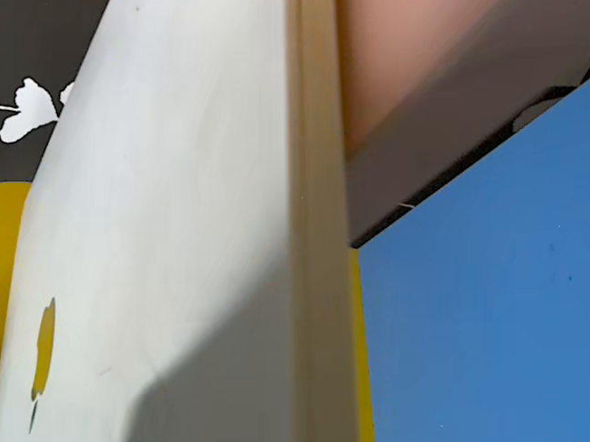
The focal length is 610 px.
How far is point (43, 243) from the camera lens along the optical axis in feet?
0.788

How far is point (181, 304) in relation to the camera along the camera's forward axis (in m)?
0.095

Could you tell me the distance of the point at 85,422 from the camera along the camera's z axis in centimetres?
13.7

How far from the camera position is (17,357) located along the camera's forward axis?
25.2cm

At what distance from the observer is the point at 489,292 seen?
445 millimetres

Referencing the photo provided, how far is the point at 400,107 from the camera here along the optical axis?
0.071m

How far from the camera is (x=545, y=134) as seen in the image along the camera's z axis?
0.419 m

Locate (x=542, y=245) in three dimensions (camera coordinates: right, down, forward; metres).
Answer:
(0.147, 0.012, 0.410)

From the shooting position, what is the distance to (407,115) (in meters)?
0.072

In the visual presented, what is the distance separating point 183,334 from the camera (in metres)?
0.092

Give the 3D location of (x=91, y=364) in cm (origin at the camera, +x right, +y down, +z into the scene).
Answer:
(-4.8, 3.1, 14.0)

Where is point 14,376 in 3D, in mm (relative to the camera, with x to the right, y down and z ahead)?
(-120, 62, 249)
